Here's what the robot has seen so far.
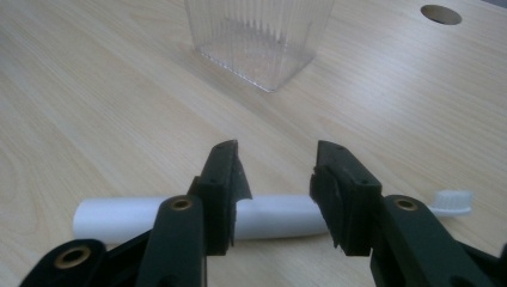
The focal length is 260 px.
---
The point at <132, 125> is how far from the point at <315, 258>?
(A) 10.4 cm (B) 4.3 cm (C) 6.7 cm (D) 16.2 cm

(D)

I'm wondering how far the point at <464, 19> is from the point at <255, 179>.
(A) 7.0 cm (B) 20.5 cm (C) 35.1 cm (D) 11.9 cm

(C)

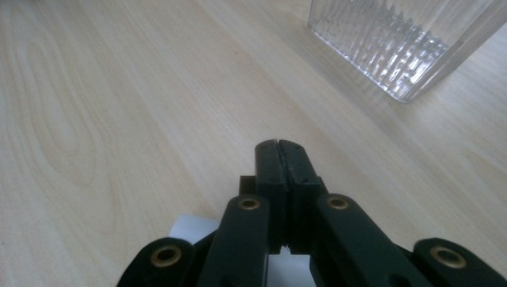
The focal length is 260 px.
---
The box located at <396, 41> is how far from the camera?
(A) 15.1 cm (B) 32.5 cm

(A)

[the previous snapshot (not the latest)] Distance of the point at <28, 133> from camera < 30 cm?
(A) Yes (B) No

(A)

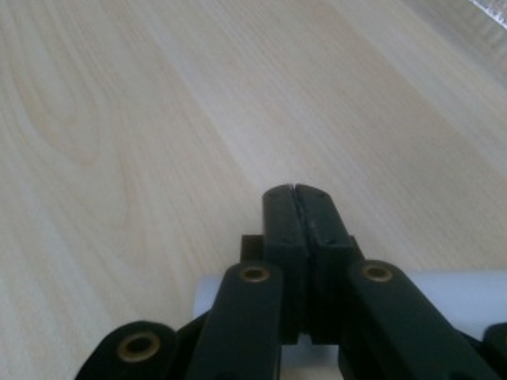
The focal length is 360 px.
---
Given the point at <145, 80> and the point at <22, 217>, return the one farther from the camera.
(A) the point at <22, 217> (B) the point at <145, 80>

(B)

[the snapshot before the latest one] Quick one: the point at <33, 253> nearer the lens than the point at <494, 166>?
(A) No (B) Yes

(B)

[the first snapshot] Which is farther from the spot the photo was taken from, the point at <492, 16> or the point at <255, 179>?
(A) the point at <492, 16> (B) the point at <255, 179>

(A)

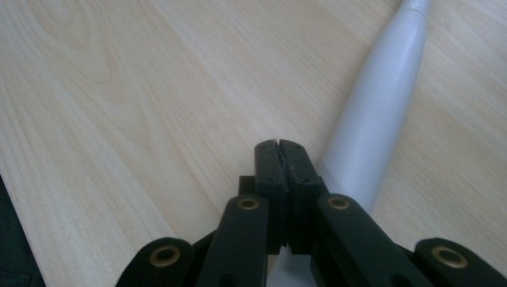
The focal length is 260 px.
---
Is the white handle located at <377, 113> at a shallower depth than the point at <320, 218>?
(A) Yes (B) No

(B)

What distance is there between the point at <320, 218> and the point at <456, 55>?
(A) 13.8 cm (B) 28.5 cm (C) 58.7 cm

(A)

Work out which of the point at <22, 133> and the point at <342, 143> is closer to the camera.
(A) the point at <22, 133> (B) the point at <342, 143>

(B)

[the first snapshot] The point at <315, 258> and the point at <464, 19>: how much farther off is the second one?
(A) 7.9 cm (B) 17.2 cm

(B)

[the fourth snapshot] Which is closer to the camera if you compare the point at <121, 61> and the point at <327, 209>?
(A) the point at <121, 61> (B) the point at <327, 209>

(B)

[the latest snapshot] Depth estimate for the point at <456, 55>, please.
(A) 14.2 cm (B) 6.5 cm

(A)

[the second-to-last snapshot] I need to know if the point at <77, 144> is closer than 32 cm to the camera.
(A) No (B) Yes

(B)

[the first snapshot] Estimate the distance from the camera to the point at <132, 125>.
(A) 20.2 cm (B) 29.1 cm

(A)

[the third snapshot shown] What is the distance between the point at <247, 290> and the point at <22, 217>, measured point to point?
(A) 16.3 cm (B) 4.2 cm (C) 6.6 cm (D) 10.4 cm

(D)

